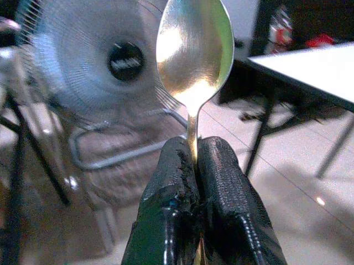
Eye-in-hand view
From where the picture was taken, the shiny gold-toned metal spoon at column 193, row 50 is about 0.11m away.
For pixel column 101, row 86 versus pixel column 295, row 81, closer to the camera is pixel column 295, row 81.
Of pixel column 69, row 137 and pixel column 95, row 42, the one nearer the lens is pixel column 95, row 42.
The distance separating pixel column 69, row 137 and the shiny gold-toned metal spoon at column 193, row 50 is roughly 0.70m.
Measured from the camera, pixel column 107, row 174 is 0.61m away.
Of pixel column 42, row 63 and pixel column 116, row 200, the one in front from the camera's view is pixel column 42, row 63.
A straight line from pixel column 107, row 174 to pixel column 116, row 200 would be 0.08m long.
